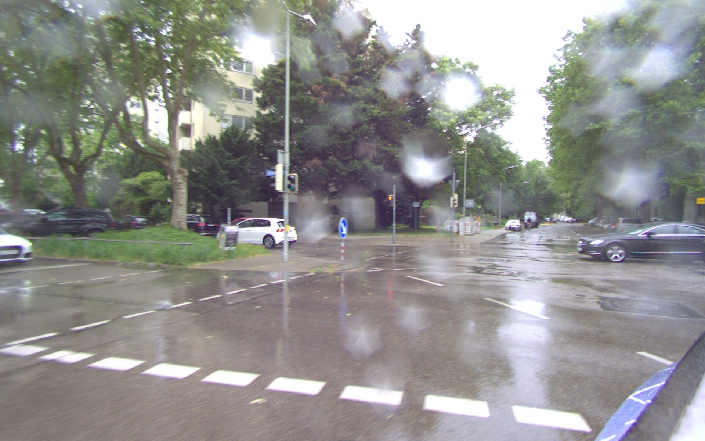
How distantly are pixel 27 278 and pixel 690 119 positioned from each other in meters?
34.3

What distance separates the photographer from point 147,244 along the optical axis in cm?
1207

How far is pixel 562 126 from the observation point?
3220cm

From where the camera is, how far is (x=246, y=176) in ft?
95.8

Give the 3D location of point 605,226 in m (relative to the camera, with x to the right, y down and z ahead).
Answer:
(41.66, 1.61, 58.95)

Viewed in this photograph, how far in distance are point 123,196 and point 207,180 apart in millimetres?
26363

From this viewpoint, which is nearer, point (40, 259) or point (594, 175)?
point (40, 259)

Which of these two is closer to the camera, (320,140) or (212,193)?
(320,140)

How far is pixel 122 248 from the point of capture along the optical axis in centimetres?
1317

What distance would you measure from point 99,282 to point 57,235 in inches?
322

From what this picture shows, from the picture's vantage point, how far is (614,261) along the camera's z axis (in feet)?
41.3

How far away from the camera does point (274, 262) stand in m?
12.2

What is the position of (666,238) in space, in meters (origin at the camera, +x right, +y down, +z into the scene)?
(10.74, 0.72, 12.30)

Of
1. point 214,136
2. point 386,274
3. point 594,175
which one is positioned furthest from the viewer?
point 594,175

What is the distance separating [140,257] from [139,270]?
197 centimetres

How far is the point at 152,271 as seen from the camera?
10200 millimetres

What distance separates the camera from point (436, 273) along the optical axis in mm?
9940

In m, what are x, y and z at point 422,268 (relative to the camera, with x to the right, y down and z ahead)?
(2.23, 1.48, 10.83)

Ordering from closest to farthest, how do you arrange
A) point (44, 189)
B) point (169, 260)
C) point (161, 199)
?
point (169, 260)
point (161, 199)
point (44, 189)

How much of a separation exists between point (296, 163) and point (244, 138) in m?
4.78

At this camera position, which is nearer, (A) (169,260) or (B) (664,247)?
(A) (169,260)

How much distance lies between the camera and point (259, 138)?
2921cm

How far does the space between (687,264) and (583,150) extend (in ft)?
107
